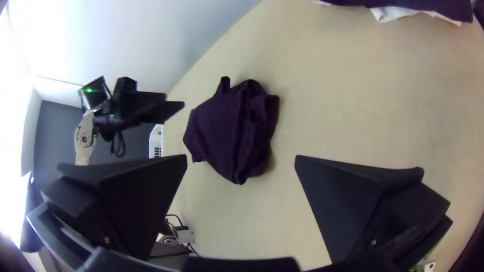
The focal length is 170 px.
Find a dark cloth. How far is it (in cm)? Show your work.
Position in the image: (232, 122)
Endpoints: (219, 173), (246, 80)
Apparent size = √((246 - 219)² + (173 - 80)²) = 97 px
True size ≈ 21.2 cm
Depth = focal length × true size / apparent size = 170 × 21.2 / 97 = 37.2 cm
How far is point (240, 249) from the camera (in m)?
0.34
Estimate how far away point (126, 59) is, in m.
0.75
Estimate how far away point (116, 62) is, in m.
0.75
